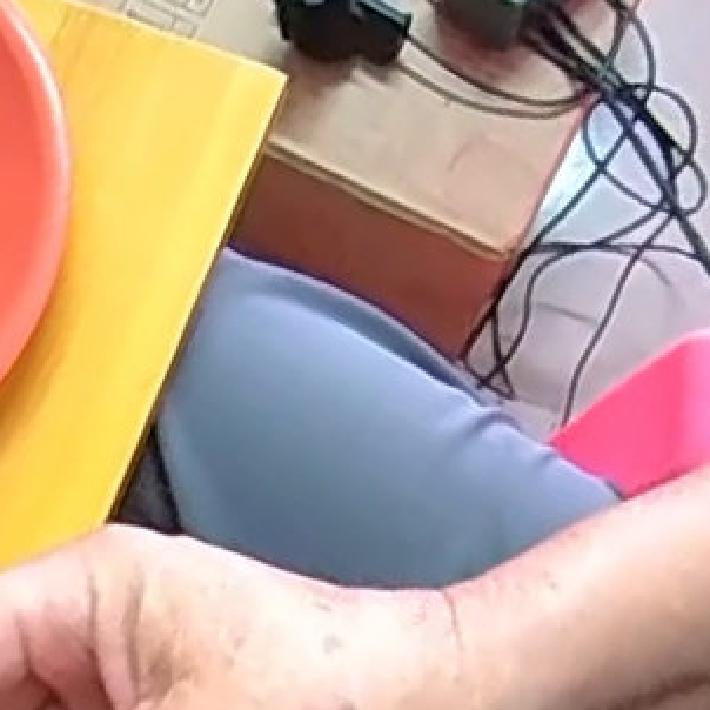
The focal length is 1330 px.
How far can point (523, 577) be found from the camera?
0.30 m

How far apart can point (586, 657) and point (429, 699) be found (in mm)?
38

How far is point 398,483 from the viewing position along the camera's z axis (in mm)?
431

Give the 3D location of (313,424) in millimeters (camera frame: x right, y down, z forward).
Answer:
(-13, 22, 430)

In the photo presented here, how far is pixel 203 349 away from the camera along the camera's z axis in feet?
1.38

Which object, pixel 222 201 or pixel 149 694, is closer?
pixel 149 694

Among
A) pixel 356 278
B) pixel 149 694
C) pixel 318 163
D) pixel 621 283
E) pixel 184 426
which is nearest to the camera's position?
pixel 149 694

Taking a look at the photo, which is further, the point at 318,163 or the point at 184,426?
the point at 318,163

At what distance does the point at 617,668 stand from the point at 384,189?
0.44 m

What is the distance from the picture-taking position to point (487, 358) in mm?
913

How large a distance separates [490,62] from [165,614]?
497mm

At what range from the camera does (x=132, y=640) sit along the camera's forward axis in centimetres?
28.5

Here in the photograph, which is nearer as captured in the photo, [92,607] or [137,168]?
[92,607]

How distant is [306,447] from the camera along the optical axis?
16.81 inches

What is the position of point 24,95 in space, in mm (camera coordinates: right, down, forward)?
(-100, -79, 394)

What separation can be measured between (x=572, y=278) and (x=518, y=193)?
0.22 m

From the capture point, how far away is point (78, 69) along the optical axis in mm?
419

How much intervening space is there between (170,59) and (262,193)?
1.193 feet

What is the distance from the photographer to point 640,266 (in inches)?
36.74

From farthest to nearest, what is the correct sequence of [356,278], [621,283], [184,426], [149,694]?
[621,283], [356,278], [184,426], [149,694]

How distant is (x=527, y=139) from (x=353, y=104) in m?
0.10

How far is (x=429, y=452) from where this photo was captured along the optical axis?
0.44m

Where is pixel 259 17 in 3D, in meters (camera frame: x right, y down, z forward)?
(-0.052, -0.184, 0.716)
